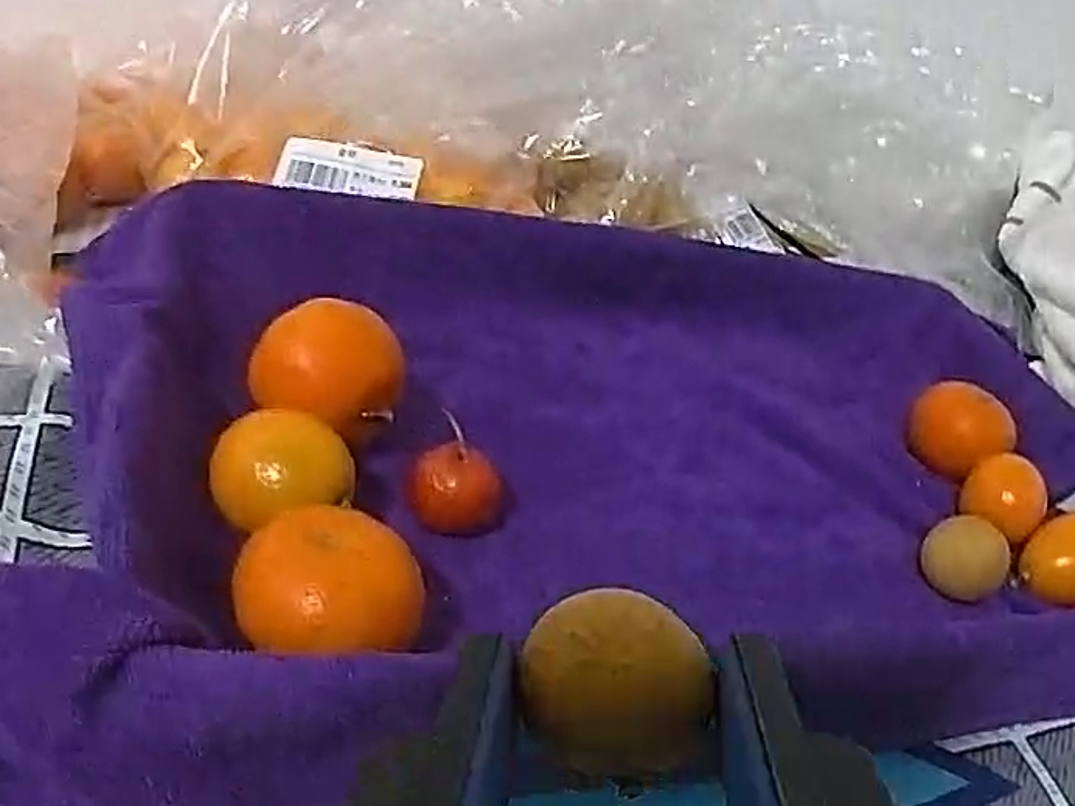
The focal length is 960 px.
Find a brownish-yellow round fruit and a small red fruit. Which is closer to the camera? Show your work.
Brownish-yellow round fruit: pixel (612, 677), depth ~ 11.4 cm
Small red fruit: pixel (457, 488), depth ~ 23.7 cm
Comparison: 11.4 < 23.7
Closer: brownish-yellow round fruit
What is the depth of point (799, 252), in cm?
43.0
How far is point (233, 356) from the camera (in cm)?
26.7
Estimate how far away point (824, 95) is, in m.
0.453
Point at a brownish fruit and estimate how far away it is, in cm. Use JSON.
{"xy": [965, 556], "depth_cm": 27.4}
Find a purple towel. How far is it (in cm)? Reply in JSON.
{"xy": [674, 409], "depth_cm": 32.8}
